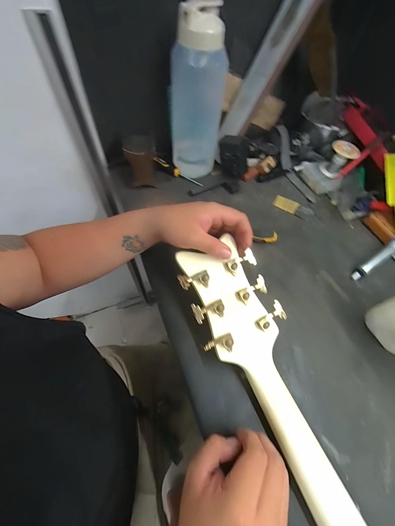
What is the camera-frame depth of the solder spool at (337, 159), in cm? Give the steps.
Opposite edges: (352, 143), (323, 174)
Physical span parallel to the image plane ≈ 9.3 cm
Span in pixels = √((352 - 323)² + (174 - 143)²) = 42 px
Focal length ≈ 220 px
Distance from the camera = focal length · physical span / span in pixels = 220 · 9.3 / 42 = 48.7 cm
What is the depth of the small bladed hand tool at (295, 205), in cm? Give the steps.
Opposite edges: (274, 198), (313, 214)
Physical span parallel to the image plane ≈ 9.1 cm
Span in pixels = √((313 - 274)² + (214 - 198)²) = 42 px
Distance from the camera = focal length · physical span / span in pixels = 220 · 9.1 / 42 = 47.7 cm
